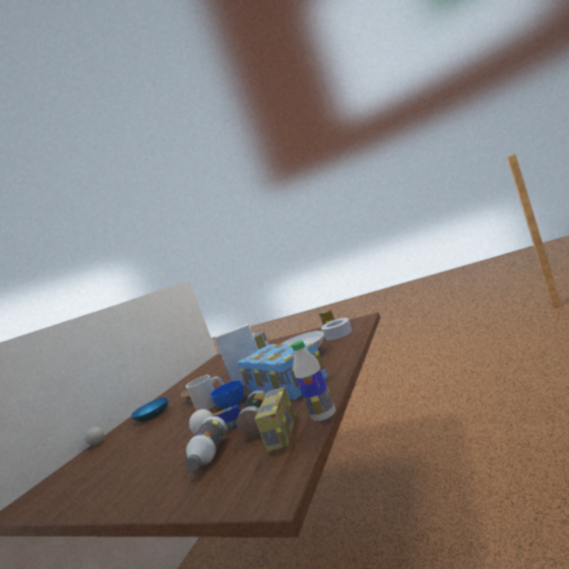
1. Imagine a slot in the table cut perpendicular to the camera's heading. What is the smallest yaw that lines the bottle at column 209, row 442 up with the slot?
about 81 deg
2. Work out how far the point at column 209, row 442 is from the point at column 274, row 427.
about 6.4 inches
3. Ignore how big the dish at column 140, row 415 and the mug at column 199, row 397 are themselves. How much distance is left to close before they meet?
about 6.2 inches
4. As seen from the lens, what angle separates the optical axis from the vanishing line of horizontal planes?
about 4 deg
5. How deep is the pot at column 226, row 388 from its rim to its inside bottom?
about 1.8 inches
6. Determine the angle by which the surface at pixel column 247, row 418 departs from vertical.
about 0 deg
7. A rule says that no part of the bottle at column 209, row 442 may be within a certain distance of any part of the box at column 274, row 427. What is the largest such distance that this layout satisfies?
about 4.9 inches
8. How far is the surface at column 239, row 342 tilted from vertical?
about 0 deg
